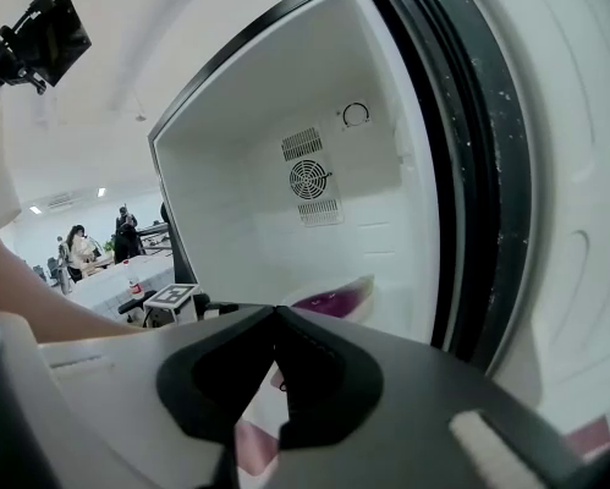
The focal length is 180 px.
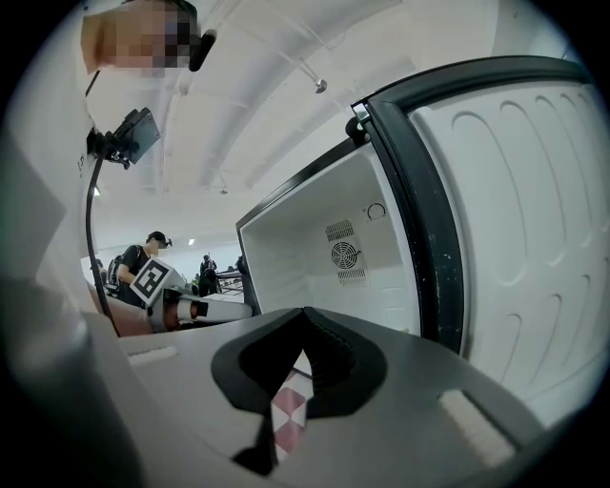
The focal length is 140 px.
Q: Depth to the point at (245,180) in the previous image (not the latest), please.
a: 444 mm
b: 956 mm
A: a
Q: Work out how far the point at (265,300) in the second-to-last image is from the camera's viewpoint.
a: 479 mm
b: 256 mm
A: a
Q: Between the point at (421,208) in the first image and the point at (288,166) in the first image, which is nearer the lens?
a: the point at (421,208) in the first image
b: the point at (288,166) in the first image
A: a
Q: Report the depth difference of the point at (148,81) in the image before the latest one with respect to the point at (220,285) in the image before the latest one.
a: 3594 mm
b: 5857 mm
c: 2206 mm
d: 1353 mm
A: d
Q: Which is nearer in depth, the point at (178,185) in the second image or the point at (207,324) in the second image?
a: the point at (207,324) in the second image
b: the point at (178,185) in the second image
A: a
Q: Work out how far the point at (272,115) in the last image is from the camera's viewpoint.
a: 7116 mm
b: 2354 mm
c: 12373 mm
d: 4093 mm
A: b
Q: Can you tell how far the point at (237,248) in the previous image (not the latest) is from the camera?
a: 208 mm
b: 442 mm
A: b
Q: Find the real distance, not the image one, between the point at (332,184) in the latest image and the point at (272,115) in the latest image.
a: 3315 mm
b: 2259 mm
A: a
